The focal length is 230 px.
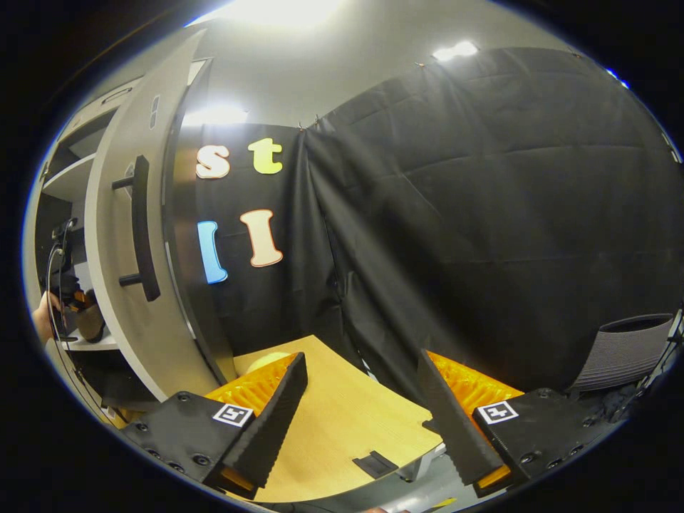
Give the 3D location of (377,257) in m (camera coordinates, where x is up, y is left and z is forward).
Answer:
(-0.005, -0.145, 0.919)

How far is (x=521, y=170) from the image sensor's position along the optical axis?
1.388 feet

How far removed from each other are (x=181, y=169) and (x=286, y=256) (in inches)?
32.72

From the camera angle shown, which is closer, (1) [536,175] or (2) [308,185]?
(1) [536,175]

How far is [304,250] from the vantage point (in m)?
1.191

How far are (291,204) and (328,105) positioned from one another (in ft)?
3.201

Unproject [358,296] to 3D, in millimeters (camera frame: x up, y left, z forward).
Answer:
(-219, -77, 1082)

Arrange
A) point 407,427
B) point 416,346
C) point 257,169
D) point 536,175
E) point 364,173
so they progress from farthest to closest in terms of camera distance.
1. point 257,169
2. point 364,173
3. point 416,346
4. point 536,175
5. point 407,427

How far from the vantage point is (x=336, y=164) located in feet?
3.479

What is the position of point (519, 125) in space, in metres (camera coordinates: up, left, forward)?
(0.433, -0.489, 0.381)

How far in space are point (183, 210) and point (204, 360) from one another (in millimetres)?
338

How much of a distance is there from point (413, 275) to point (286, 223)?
73.6 centimetres

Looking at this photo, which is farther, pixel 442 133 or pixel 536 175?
pixel 442 133

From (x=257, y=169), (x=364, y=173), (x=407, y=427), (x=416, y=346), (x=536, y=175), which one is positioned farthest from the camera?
(x=257, y=169)

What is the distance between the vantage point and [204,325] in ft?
1.233

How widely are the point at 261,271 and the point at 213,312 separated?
1.782 feet

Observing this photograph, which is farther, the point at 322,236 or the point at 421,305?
the point at 322,236

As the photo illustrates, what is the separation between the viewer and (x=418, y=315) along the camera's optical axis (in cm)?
76.7

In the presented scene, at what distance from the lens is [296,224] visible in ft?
3.919

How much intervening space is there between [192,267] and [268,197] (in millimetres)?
818

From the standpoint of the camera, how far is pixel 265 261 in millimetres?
1062

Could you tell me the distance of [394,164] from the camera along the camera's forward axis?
30.64 inches

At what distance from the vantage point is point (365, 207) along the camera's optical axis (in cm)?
93.7
